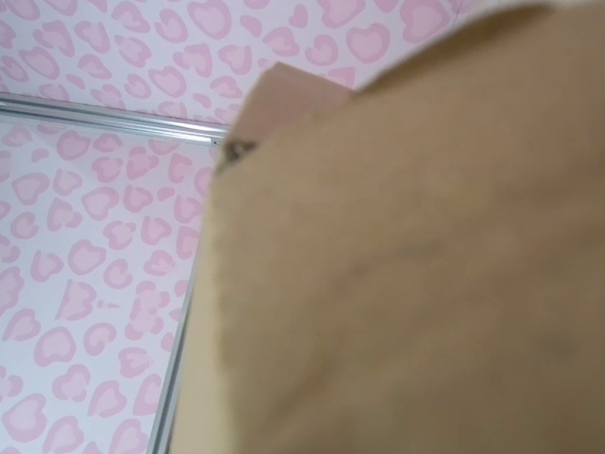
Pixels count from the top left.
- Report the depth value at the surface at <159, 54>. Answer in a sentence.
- The surface at <159, 54> has a depth from the camera of 77.5 centimeters.
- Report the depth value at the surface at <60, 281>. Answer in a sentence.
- The surface at <60, 281> has a depth from the camera of 76.3 centimeters.
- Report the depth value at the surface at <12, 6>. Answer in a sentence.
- The surface at <12, 6> has a depth from the camera of 74.2 centimeters.
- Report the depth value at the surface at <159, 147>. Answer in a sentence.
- The surface at <159, 147> has a depth from the camera of 90.4 centimeters.
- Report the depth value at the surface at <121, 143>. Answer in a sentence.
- The surface at <121, 143> has a depth from the camera of 90.4 centimeters.
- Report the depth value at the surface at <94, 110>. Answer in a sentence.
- The surface at <94, 110> has a depth from the camera of 90.5 centimeters.
